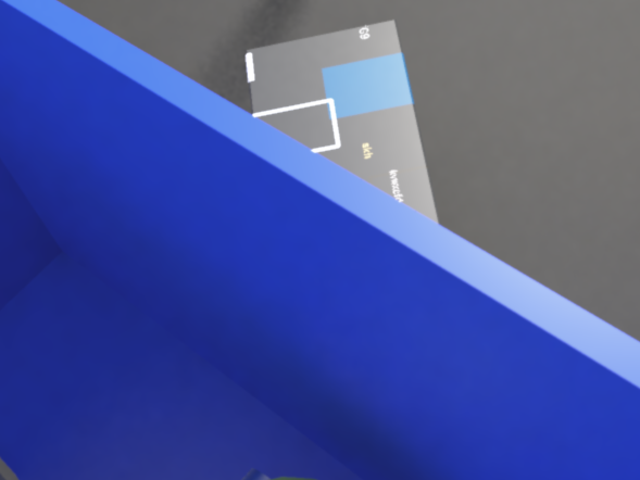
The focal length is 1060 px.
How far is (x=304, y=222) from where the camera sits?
26.3 cm

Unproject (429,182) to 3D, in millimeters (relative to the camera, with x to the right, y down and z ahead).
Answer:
(41, -21, 395)

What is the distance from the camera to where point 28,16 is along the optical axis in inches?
11.54

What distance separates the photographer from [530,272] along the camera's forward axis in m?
0.475

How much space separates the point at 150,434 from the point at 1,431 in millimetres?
70

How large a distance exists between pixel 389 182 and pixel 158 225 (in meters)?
0.090

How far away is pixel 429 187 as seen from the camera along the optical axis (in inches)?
15.49

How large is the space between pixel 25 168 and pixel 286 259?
0.189 meters

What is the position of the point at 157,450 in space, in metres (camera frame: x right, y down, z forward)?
(-0.070, 0.090, 0.454)

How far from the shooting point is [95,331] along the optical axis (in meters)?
0.492

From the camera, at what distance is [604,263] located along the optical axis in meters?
0.472

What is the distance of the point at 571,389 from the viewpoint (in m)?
0.227

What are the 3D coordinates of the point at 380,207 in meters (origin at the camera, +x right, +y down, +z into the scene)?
(0.014, -0.007, 0.237)

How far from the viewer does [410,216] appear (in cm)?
23.5

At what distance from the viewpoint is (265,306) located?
1.124 feet
